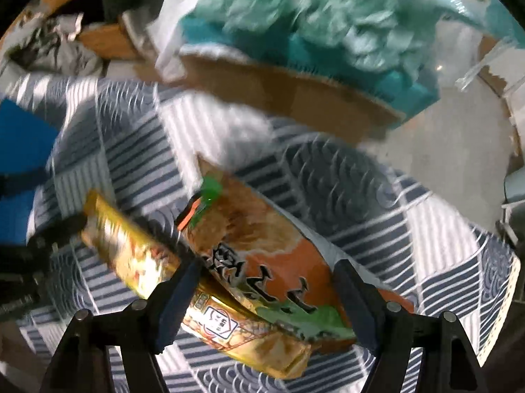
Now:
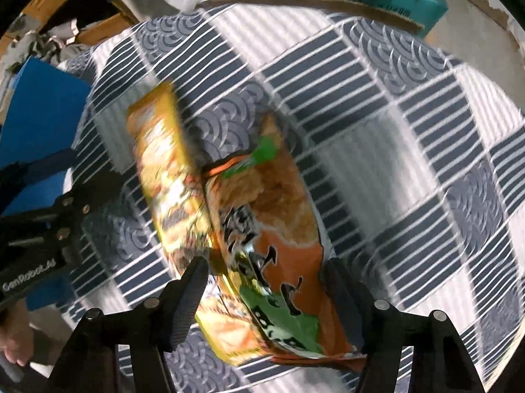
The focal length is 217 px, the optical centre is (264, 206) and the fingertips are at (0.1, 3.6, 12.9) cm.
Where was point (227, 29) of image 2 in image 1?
[173, 129]
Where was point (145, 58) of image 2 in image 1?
[101, 134]
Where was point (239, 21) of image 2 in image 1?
[184, 121]
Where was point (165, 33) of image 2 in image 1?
[120, 111]
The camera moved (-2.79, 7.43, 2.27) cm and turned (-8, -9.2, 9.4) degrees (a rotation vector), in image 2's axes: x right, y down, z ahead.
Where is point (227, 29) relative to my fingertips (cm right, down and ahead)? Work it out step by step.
Same point in image 1: (173, 129)
Lens distortion: too large to triangulate
Estimated depth ≈ 13.2 cm
Right of the camera ≈ -3.0 cm
Down from the camera ≈ -14.6 cm
Offset = (right, down, depth) - fingertips = (-3.0, -14.6, 13.2) - (0.1, 3.6, 12.9) = (-3.1, -18.2, 0.3) cm
Would closing now pinch that exact spot? no
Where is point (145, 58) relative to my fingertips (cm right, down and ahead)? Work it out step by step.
Same point in image 1: (101, 134)
Lens distortion: too large to triangulate
Estimated depth ≈ 14.8 cm
Right of the camera ≈ -11.5 cm
Down from the camera ≈ -14.2 cm
Offset = (right, down, depth) - fingertips = (-11.5, -14.2, 14.8) - (0.1, 3.6, 12.9) = (-11.6, -17.8, 1.9) cm
Would closing now pinch that exact spot? no
